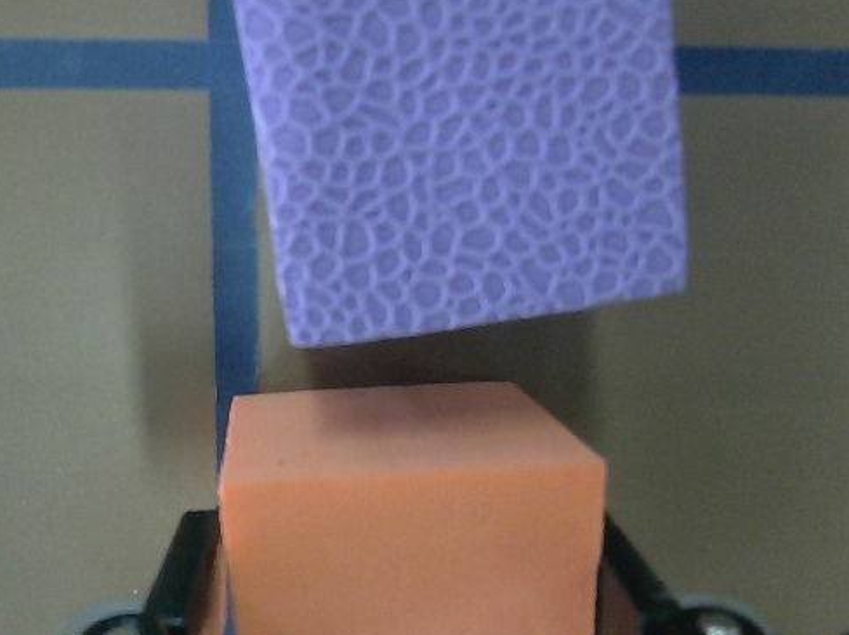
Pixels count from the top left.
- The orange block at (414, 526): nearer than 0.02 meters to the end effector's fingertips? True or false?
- False.
